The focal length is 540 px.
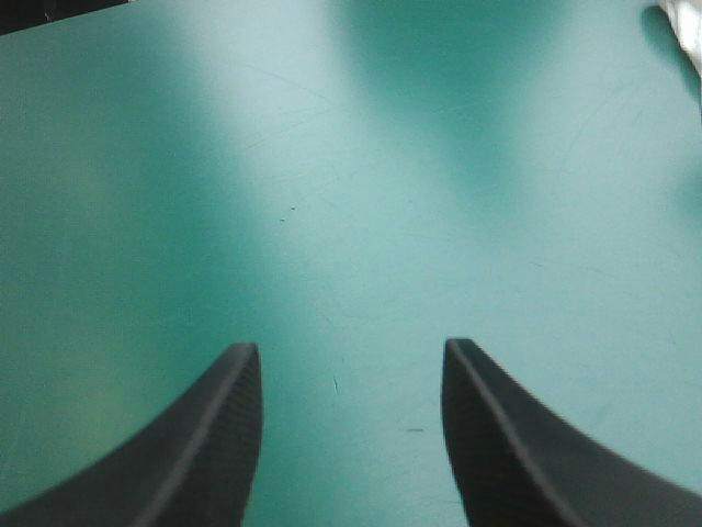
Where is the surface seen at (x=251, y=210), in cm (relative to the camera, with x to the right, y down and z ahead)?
(-7.2, -2.0, 40.9)

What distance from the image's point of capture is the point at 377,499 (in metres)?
0.27

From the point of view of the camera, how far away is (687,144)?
0.40 meters

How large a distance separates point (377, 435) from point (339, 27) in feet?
1.42

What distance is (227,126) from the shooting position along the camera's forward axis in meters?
0.48

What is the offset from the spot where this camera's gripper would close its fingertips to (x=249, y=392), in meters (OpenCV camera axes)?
(-0.020, -0.001, -0.014)

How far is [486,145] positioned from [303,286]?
0.609 feet

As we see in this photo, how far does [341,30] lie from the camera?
57.0 centimetres

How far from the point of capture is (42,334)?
14.08 inches

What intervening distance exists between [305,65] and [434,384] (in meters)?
0.35

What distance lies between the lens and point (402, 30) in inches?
21.85

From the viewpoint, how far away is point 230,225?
0.40m

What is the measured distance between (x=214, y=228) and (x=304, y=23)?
0.976 ft

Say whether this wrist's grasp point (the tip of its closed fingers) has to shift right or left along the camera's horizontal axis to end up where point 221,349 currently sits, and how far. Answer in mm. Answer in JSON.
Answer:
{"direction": "left", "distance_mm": 78}

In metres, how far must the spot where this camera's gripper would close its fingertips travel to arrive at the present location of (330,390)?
0.20

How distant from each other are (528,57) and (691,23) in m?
0.14

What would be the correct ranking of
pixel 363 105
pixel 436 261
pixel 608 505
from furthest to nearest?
1. pixel 363 105
2. pixel 436 261
3. pixel 608 505

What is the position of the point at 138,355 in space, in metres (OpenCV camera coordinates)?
(-0.128, 0.073, 0.338)

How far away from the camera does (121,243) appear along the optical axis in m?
0.40

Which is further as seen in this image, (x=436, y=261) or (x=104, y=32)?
(x=104, y=32)

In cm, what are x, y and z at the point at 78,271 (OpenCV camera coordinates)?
(-19.2, 2.5, 39.1)

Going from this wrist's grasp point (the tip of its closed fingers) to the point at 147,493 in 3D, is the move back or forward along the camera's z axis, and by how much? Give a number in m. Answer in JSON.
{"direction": "back", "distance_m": 0.055}

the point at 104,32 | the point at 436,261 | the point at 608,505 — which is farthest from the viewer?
the point at 104,32

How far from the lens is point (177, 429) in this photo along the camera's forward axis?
8.2 cm

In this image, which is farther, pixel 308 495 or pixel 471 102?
pixel 471 102

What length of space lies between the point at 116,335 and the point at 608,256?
1.035 ft
